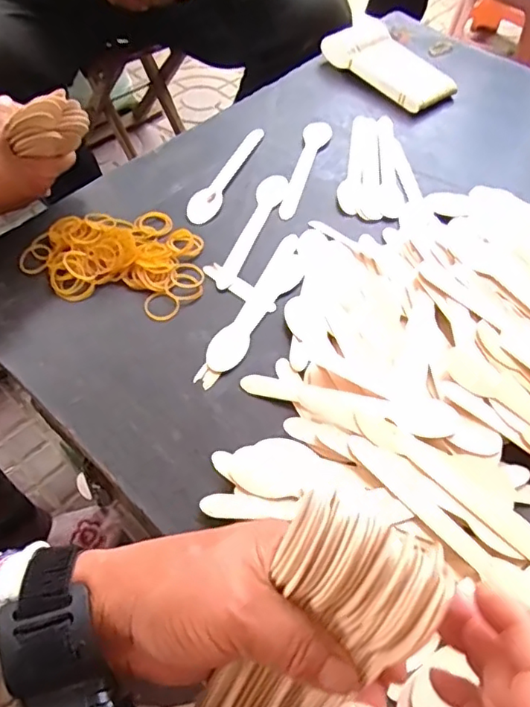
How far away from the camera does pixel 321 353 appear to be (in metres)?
0.431

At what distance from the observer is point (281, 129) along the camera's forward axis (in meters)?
0.598

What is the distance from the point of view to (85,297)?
46.9cm

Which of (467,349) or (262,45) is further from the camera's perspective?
(262,45)

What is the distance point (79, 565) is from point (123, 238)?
0.317m

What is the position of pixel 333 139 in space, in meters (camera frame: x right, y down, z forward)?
(0.074, -0.229, 0.596)

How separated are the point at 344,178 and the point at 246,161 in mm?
101

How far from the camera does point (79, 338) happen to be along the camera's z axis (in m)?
0.447

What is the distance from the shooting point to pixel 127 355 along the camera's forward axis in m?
0.437

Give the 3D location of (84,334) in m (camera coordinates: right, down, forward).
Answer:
(-0.145, -0.015, 0.448)

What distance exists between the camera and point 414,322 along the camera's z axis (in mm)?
433

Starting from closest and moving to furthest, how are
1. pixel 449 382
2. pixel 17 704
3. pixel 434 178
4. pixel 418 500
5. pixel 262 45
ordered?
pixel 17 704
pixel 418 500
pixel 449 382
pixel 434 178
pixel 262 45

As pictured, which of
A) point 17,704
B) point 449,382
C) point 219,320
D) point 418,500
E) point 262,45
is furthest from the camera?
point 262,45

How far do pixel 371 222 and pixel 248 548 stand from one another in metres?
0.369

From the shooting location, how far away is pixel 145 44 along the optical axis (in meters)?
0.942

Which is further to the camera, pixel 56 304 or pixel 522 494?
pixel 56 304

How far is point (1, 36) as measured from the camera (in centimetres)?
69.4

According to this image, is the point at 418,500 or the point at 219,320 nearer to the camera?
the point at 418,500

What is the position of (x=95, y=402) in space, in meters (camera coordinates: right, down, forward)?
(-0.125, 0.037, 0.411)

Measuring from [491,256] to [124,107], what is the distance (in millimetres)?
1013

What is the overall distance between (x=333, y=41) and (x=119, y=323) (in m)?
0.461

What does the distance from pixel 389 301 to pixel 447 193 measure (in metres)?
0.165

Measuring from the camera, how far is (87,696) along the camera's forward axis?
0.230 metres
